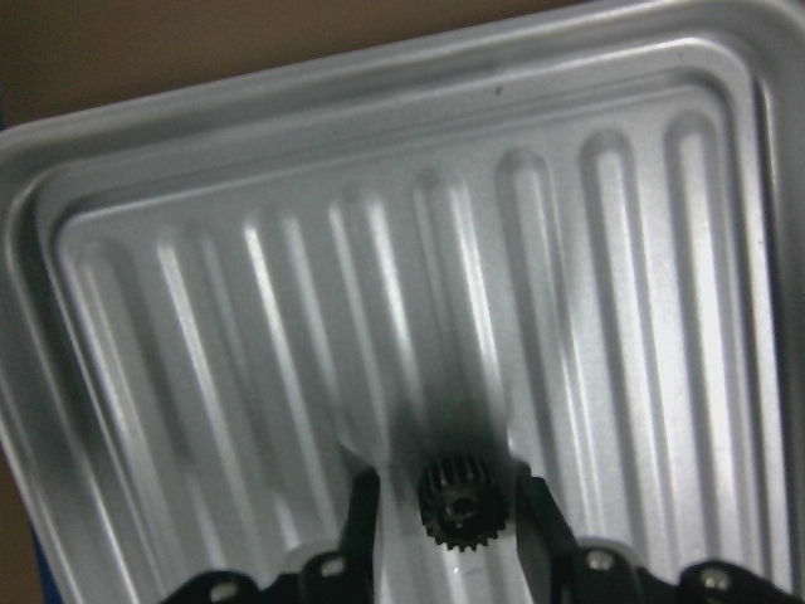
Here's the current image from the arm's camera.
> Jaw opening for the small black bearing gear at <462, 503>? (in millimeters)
Approximately 21mm.
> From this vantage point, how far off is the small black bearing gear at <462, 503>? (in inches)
5.8in.
